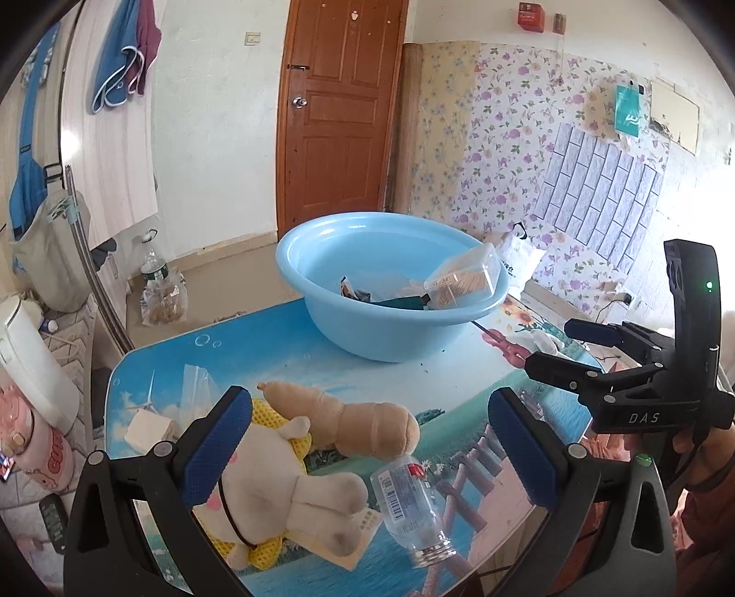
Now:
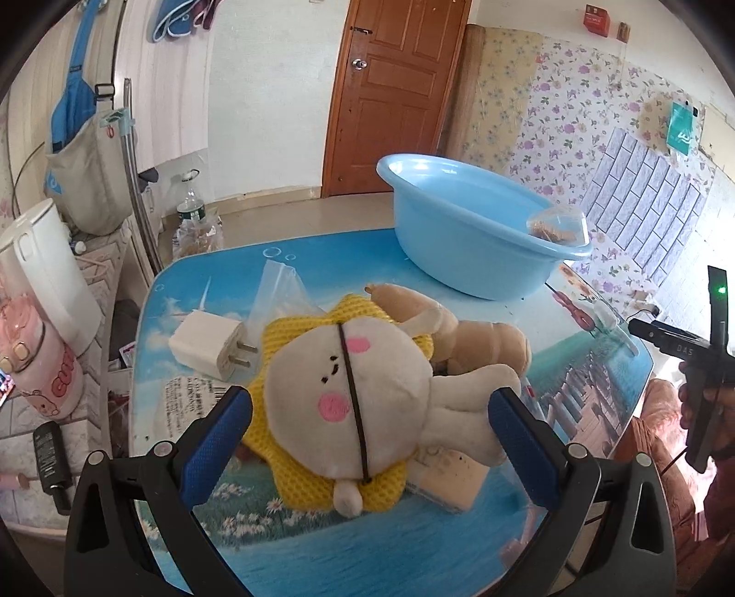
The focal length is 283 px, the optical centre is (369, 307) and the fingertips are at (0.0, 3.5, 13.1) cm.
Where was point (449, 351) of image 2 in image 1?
[333, 436]
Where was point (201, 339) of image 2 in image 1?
[146, 436]
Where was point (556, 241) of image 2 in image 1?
[460, 296]
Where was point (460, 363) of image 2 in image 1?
[343, 447]
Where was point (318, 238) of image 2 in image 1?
[241, 319]
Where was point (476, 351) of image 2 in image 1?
[357, 436]
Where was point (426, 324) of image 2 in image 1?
[294, 431]
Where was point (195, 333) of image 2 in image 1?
[142, 431]
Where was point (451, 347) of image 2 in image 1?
[334, 434]
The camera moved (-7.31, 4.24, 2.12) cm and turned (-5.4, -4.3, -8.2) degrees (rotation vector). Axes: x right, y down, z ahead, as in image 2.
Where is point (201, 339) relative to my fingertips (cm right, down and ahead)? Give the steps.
Same point in image 1: (146, 436)
Lens distortion: too large to triangulate
Depth: about 15.9 cm
Right of the camera: about -10.8 cm
Down from the camera: about 2.1 cm
From the fingertips = (right, down, depth) - fingertips = (-10.8, 2.1, 15.9) - (0.0, 3.5, 13.1) = (-10.8, -1.4, 2.8) cm
Between the fingers? no
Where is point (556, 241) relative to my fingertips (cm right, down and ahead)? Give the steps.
Same point in image 1: (460, 296)
Lens distortion: too large to triangulate
Depth: about 21.6 cm
Right of the camera: about 17.4 cm
Down from the camera: about -6.2 cm
From the fingertips = (right, down, depth) - fingertips = (17.4, -6.2, 21.6) - (0.0, 3.5, 13.1) = (17.4, -9.7, 8.5) cm
Between the fingers? no
